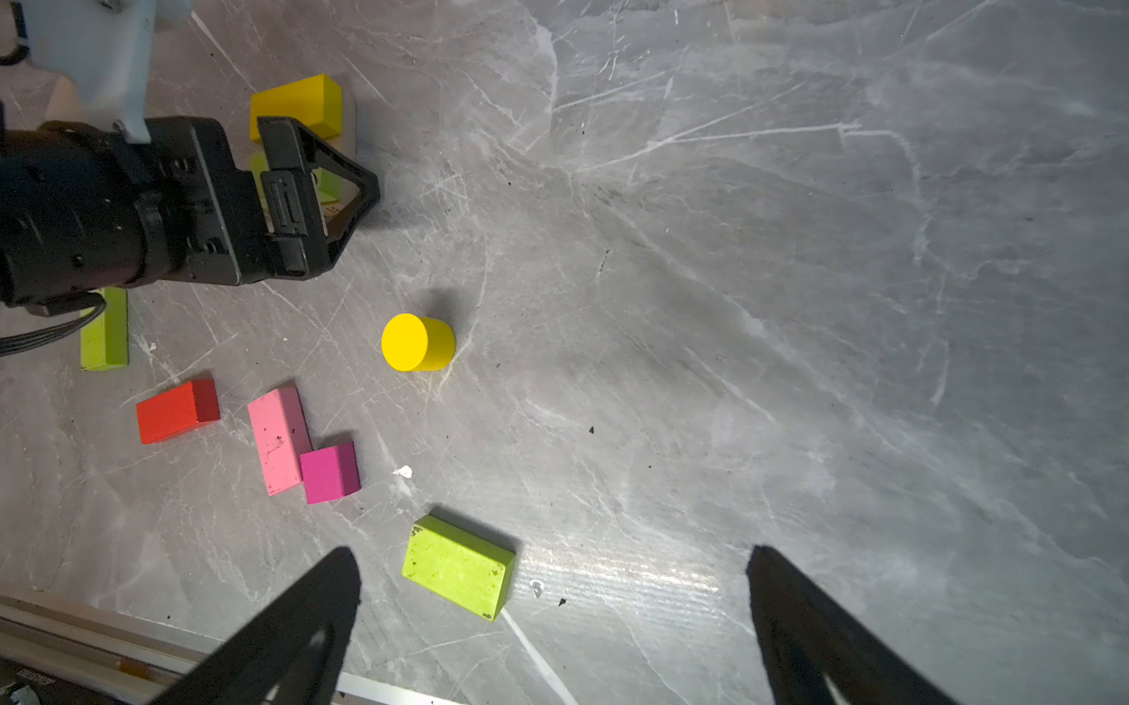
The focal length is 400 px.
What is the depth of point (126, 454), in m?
0.319
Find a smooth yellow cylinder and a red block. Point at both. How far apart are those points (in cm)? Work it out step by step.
Smooth yellow cylinder: pixel (417, 341), depth ≈ 21.6 cm
Red block: pixel (182, 409), depth ≈ 28.4 cm
Gap in the image plane ≈ 19.7 cm
Depth gap = 28.4 − 21.6 = 6.8 cm
Straight-line distance = √(gap in the image plane² + depth gap²) = √(19.7² + 6.8²) = 20.8 cm
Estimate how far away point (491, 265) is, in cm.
24.0
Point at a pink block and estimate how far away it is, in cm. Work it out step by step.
Position in the image: (276, 409)
Edge pixels: (271, 392), (293, 486)
Span in pixels = √((293 − 271)² + (486 − 392)²) = 97 px
Actual span ≈ 6.0 cm
Distance = focal length × actual span ÷ span in pixels = 400 × 6.0 ÷ 97 = 24.7 cm
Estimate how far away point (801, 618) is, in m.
0.073
